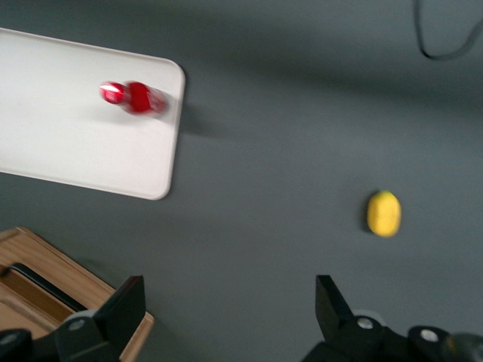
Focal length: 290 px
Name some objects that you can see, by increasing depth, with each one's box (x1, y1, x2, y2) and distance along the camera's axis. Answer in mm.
- red bottle: [100, 81, 168, 117], 416 mm
- wooden box: [0, 228, 154, 362], 449 mm
- yellow lemon: [368, 191, 401, 238], 537 mm
- white tray: [0, 28, 185, 199], 551 mm

